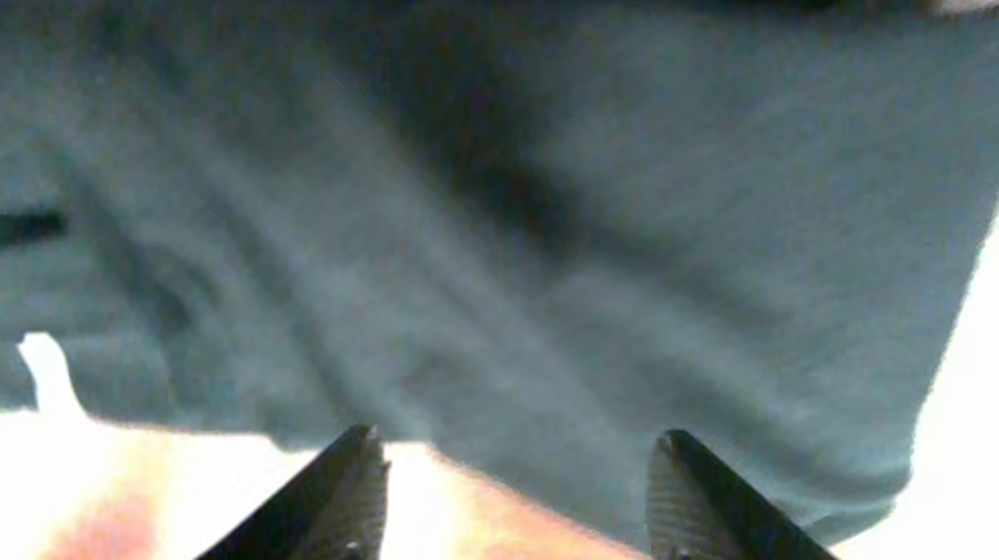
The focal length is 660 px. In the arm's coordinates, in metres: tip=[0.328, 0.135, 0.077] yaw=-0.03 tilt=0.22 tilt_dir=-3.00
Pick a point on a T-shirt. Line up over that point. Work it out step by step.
T-shirt: pixel (510, 205)
Going straight down, the gripper lands at: (587, 216)
Gap right in the image ≈ -0.020 m
Gap up in the image ≈ 0.001 m
Image right, in the arm's axes = (cos(yaw), sin(yaw)) = (cos(-0.03), sin(-0.03)) = (1.000, -0.030)
Image up, in the arm's axes = (-sin(yaw), cos(yaw)) = (0.030, 1.000)
Move = gap right × image right + gap up × image up = -0.020 × (1.000, -0.030) + 0.001 × (0.030, 1.000) = (-0.020, 0.002) m
Goal = tip + move = (0.328, 0.135) + (-0.020, 0.002) = (0.308, 0.137) m
Distance to move = √((-0.020)² + 0.002²) = 0.02010 m
Lined up to begin with (within 0.02 m)? 0.02010 ≥ 0.02, so no
